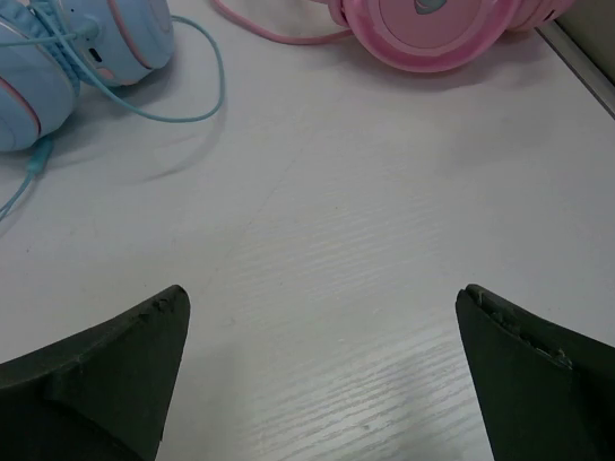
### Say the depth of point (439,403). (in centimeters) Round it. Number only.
19

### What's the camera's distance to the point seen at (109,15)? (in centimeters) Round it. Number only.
23

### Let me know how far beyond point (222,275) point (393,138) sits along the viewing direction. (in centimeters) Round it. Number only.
4

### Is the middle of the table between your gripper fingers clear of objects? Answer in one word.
Yes

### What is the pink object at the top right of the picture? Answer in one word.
Headphones

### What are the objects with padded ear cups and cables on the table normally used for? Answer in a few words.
listening to audio

